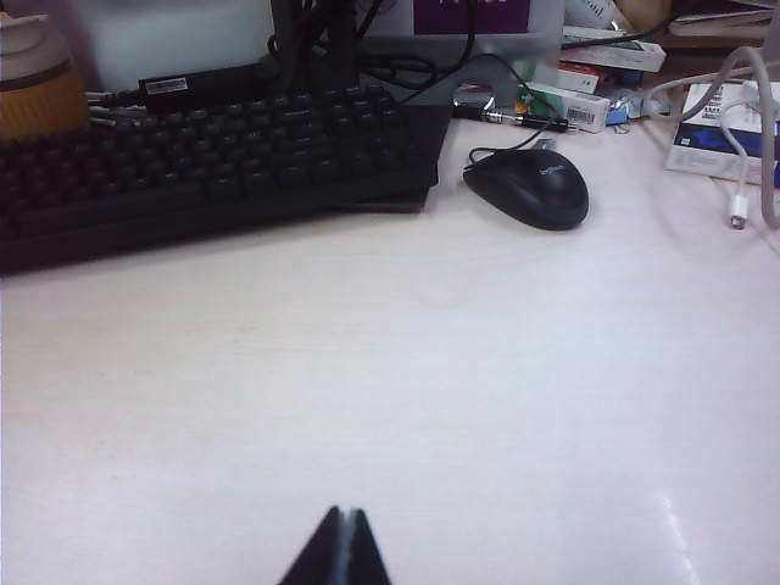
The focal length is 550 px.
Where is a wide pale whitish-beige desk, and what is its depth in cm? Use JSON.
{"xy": [402, 379], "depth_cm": 28.6}
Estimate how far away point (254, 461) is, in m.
0.250
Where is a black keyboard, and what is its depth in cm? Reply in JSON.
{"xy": [209, 160], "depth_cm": 40.4}
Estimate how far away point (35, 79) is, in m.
0.423
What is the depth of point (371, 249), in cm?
38.5
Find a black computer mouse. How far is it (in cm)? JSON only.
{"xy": [527, 188], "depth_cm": 38.9}
